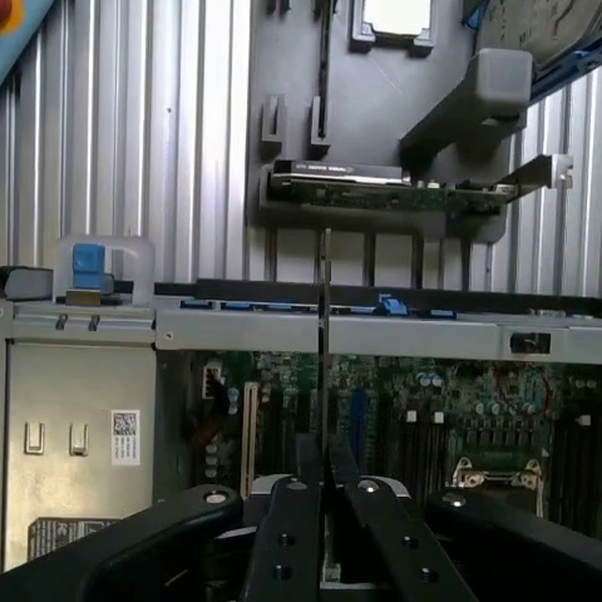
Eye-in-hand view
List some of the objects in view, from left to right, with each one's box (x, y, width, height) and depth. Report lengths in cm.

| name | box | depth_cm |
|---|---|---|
| dark gray plastic holder | [247, 0, 278, 242] | 38.4 |
| green expansion card | [270, 182, 249, 32] | 33.8 |

